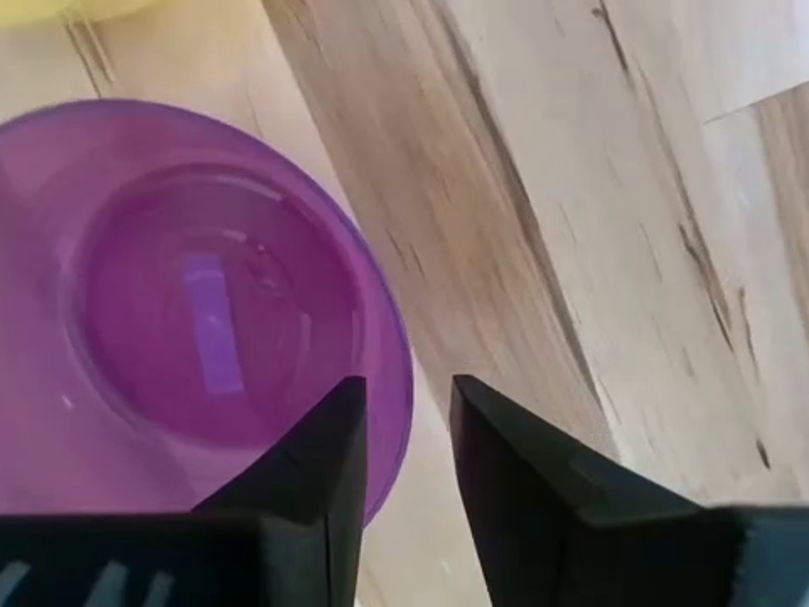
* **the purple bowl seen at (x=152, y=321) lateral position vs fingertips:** 0.074 metres to the left.
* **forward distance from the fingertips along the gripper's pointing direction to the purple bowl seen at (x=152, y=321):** 0.057 metres.
